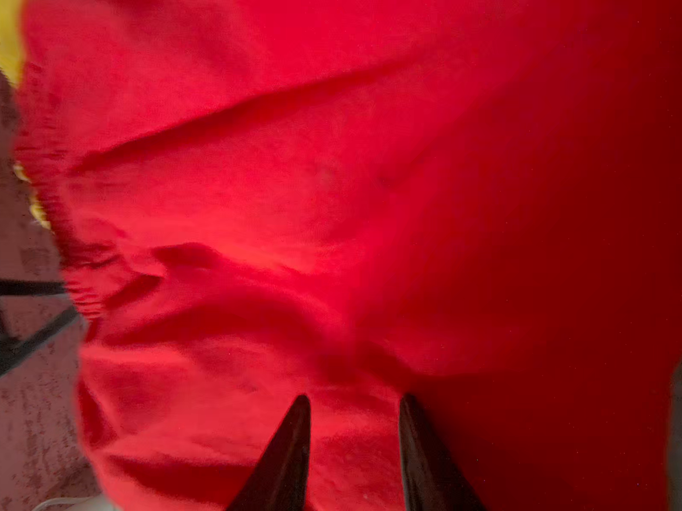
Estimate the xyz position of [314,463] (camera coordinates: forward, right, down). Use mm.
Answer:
(109, -10, 73)

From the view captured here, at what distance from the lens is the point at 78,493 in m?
0.558

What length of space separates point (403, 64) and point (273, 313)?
8.7cm

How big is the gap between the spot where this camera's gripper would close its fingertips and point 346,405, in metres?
0.006

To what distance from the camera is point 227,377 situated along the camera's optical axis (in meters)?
0.120

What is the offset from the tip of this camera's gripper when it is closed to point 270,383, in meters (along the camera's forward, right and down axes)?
(0.018, -0.030, -0.002)

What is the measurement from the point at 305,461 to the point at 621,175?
0.353 ft

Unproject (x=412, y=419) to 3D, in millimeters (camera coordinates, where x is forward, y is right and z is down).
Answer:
(81, 20, 43)

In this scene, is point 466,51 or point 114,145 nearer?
point 466,51

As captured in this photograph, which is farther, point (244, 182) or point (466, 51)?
point (244, 182)

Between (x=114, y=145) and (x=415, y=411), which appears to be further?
(x=114, y=145)

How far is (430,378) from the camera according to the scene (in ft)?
0.287

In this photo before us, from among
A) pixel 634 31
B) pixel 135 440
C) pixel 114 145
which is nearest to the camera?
pixel 634 31

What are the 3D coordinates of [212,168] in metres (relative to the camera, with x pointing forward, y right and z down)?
(0.095, -0.042, -0.027)

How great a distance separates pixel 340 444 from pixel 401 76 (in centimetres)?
11.2

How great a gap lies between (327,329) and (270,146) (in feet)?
0.198

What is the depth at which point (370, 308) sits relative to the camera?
0.094 metres

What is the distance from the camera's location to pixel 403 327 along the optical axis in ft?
0.295

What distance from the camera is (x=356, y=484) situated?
0.340 feet

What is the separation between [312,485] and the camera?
110 mm

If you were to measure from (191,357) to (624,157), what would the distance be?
151 millimetres

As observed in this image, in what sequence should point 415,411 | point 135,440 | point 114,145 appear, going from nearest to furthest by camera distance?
point 415,411
point 114,145
point 135,440

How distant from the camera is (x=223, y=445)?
0.428 feet

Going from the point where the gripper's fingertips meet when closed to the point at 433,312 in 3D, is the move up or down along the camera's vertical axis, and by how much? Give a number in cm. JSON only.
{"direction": "up", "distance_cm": 3.2}

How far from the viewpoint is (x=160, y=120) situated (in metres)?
0.101

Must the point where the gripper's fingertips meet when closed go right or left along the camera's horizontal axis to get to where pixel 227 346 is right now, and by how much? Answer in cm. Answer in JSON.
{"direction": "left", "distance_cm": 4.7}

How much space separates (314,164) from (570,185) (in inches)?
2.57
